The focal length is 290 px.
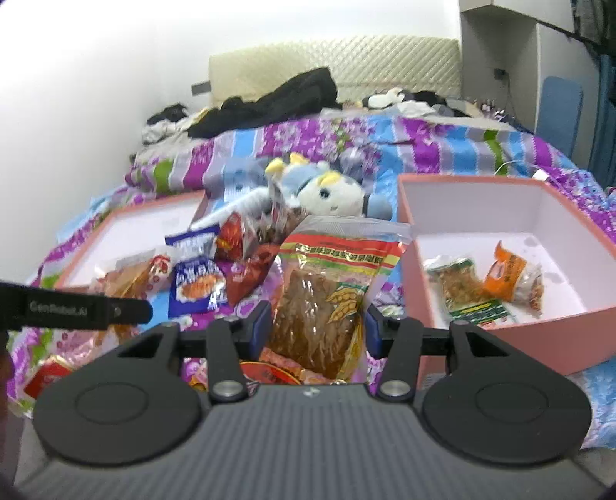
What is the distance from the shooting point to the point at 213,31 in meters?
1.659

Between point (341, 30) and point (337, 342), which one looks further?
point (341, 30)

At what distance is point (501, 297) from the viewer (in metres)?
0.338

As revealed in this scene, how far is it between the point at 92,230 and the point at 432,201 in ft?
2.966

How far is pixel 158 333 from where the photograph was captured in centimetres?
7.7

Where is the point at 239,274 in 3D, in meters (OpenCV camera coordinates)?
(-0.113, 0.056, 0.426)

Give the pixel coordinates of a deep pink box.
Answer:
(408, 265)

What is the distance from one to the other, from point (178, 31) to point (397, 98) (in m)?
1.782

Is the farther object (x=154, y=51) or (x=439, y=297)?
(x=154, y=51)

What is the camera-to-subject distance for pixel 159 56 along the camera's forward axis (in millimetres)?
1747

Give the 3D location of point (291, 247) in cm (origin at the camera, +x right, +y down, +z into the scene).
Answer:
(-1.3, 0.5, 16.7)

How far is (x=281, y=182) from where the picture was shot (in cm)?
56.7

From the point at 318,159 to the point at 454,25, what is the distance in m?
1.905

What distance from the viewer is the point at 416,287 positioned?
28.2 cm

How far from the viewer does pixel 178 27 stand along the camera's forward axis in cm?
162.1

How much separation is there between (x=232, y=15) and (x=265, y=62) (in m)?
0.515

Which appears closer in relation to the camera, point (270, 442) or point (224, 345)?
point (270, 442)

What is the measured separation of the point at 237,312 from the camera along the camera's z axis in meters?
0.399
